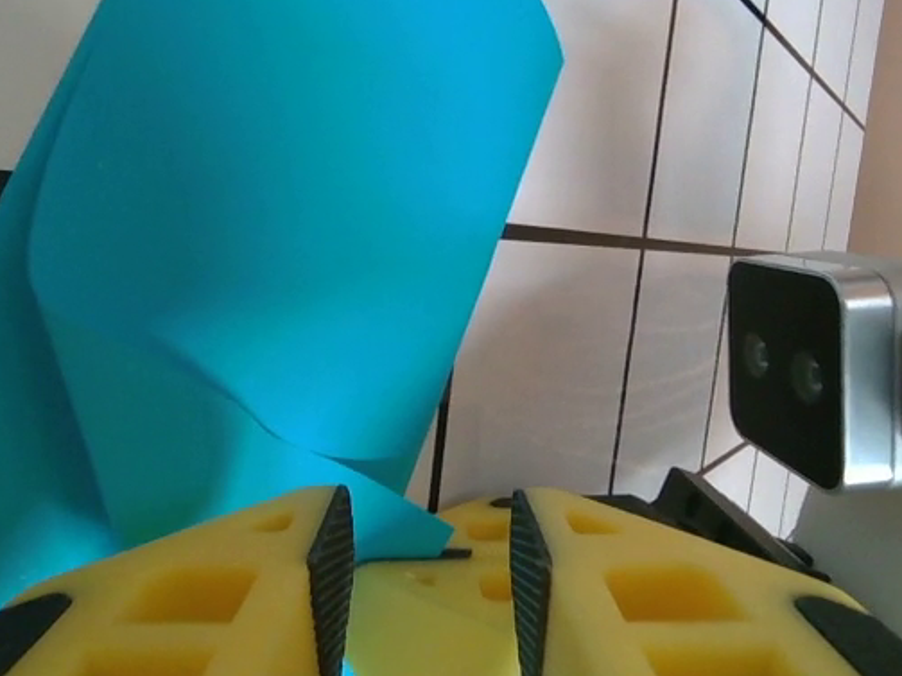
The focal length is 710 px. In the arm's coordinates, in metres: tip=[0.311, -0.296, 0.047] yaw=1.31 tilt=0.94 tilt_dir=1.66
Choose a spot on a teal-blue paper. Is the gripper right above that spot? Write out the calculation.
Teal-blue paper: at (207, 314)
Where the gripper would land: (249, 442)
Offset right in the image ≈ -0.007 m
Offset up in the image ≈ 0.023 m
Image right, in the arm's axes = (cos(yaw), sin(yaw)) = (cos(1.31), sin(1.31)) = (0.258, 0.966)
Image up, in the arm's axes = (-sin(yaw), cos(yaw)) = (-0.966, 0.258)
Move = offset right · image right + offset up · image up = -0.007 · (0.258, 0.966) + 0.023 · (-0.966, 0.258) = (-0.024, -0.001) m
Target = tip + move = (0.311, -0.296) + (-0.024, -0.001) = (0.287, -0.297) m
Length of the move = √((-0.024)² + (-0.001)²) = 0.024 m
Lined up (within 0.02 m)? 0.024 ≥ 0.02, so no
